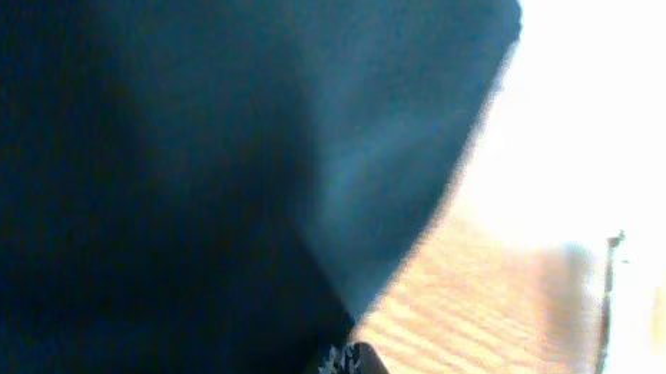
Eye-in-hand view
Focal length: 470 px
> Tell me the distance between the camera and the spot at (552, 341).
52.8 centimeters
> Camera distance of the spot at (643, 357)?
84.9 centimeters
> Find the depth of the spot at (517, 321).
44.4 centimeters
